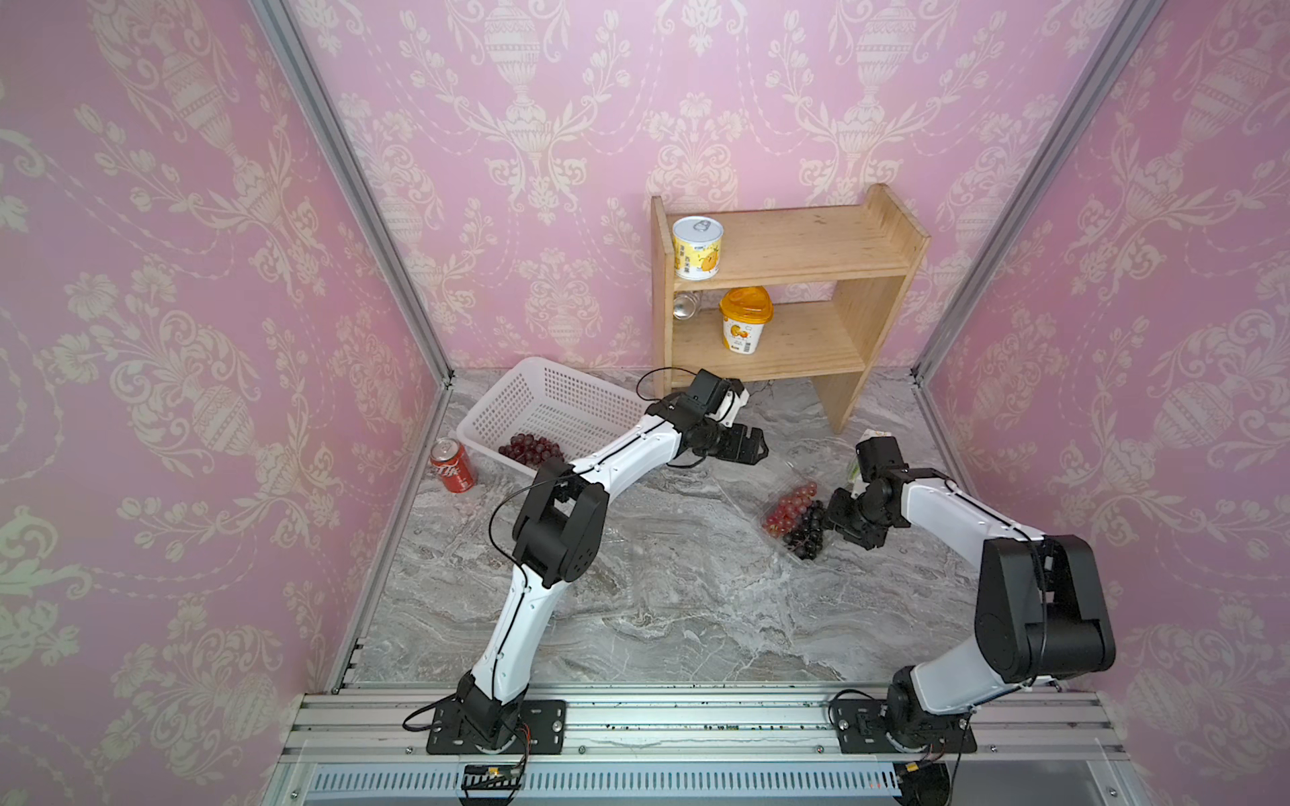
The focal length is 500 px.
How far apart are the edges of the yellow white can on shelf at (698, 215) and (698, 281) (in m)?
0.098
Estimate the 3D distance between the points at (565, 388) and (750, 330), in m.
0.441
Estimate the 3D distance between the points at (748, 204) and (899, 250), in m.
0.291
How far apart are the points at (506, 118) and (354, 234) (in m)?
0.355
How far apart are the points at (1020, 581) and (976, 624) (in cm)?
7.2
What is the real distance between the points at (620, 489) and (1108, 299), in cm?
79.9
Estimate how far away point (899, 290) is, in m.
0.814
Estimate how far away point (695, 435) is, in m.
0.750
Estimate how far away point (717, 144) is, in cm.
85.2
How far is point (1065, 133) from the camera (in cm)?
80.4
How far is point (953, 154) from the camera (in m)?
0.860
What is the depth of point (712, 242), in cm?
71.7
